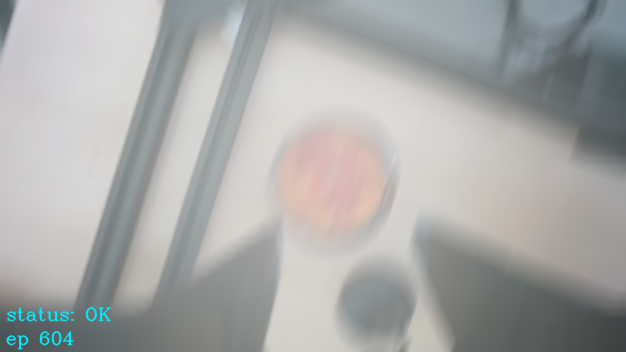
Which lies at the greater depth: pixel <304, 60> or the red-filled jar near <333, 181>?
Pixel <304, 60>.

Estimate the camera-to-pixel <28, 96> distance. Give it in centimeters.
About 23.8 cm.

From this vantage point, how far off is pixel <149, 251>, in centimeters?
About 25.8 cm.

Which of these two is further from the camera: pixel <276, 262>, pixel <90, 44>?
Pixel <90, 44>.

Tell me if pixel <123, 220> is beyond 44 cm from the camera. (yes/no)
No.

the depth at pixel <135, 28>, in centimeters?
About 23.6 cm.

